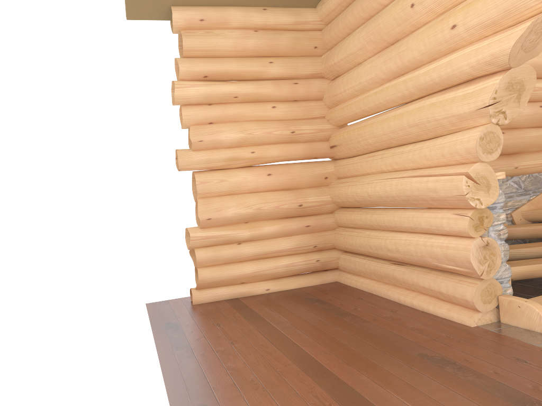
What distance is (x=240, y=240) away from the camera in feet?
23.3

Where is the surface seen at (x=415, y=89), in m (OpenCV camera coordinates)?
(1.63, -1.28, 5.28)

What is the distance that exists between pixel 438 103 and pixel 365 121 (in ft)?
5.18

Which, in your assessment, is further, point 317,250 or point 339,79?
point 317,250

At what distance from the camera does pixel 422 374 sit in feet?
12.0

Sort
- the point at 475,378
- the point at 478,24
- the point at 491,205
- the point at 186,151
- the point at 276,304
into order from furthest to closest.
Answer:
the point at 186,151 > the point at 276,304 > the point at 491,205 > the point at 478,24 > the point at 475,378

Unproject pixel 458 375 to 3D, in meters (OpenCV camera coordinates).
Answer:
(1.44, 1.32, 3.59)

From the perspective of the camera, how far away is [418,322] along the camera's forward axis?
16.4 feet

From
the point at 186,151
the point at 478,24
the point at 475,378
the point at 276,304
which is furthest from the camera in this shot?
the point at 186,151

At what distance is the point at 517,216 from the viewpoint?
6.43 m

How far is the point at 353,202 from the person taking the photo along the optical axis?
22.3 feet

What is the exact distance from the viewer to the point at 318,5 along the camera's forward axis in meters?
7.40

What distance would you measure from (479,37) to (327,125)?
329cm

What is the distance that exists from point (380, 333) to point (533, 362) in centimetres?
145

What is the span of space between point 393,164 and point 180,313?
138 inches

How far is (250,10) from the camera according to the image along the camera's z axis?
7089 mm

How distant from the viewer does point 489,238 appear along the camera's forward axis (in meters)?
4.65

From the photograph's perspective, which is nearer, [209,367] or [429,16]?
[209,367]

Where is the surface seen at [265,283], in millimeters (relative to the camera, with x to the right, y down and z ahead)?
(-78, 1246, 7248)

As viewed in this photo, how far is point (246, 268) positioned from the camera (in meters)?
7.12

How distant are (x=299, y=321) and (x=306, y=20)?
464cm

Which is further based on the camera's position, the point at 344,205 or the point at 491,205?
the point at 344,205

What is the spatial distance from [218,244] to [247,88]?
238cm
